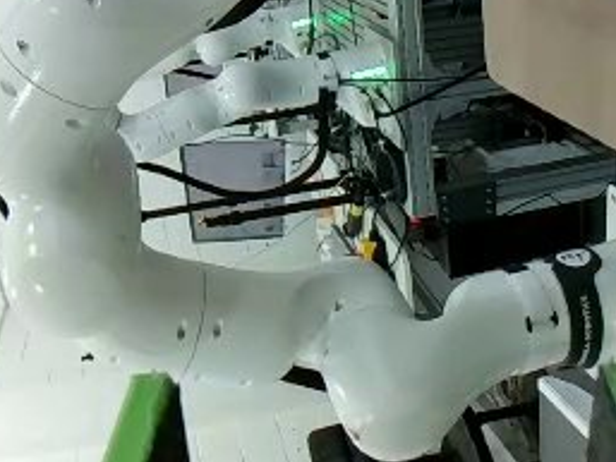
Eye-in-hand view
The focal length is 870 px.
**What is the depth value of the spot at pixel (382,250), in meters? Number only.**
2.06

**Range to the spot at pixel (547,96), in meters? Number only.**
0.83

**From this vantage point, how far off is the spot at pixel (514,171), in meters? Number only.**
2.13

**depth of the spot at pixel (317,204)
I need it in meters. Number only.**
2.34

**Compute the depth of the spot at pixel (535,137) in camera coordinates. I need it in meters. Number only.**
2.34

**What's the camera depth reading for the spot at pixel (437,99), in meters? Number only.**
1.87

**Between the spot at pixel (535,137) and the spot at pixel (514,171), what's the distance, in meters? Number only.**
0.26

